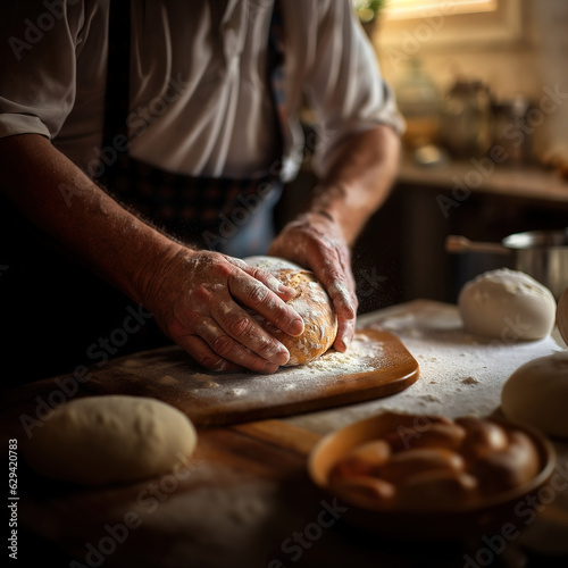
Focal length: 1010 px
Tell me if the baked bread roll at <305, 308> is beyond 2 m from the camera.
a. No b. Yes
a.
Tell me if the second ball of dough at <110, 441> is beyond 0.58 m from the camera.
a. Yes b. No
a.
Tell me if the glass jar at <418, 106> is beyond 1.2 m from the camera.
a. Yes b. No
a.
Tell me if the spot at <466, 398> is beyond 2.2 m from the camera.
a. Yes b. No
b.
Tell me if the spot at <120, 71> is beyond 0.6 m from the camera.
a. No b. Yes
b.
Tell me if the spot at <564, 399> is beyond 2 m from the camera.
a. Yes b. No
b.
